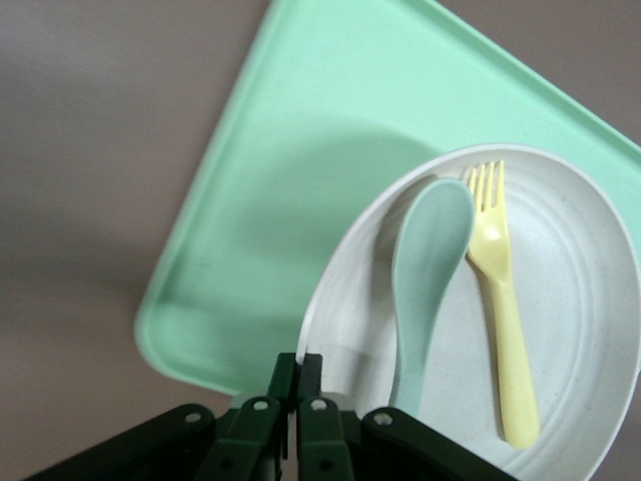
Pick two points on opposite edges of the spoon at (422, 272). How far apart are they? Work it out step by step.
True size ≈ 8.2 cm
Opposite edges: (395, 364), (451, 178)
Apparent size = sqrt((451 - 395)^2 + (364 - 178)^2) = 194 px
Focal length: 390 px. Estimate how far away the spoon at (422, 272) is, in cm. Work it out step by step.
Depth = focal length * true size / apparent size = 390 * 8.2 / 194 = 16.5 cm
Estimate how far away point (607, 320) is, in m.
0.195
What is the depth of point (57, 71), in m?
0.197
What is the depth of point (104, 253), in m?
0.221
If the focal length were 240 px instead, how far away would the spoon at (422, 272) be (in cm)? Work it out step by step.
Depth = focal length * true size / apparent size = 240 * 8.2 / 194 = 10.1 cm
